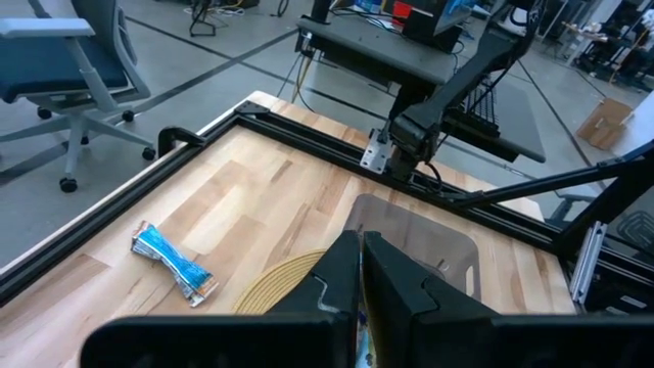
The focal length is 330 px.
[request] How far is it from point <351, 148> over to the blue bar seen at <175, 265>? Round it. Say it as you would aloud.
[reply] forty-five centimetres
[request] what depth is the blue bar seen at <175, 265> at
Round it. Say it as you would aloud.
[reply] forty centimetres
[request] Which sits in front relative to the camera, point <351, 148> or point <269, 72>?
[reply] point <351, 148>
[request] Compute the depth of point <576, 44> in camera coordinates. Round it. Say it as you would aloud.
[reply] five hundred forty-one centimetres
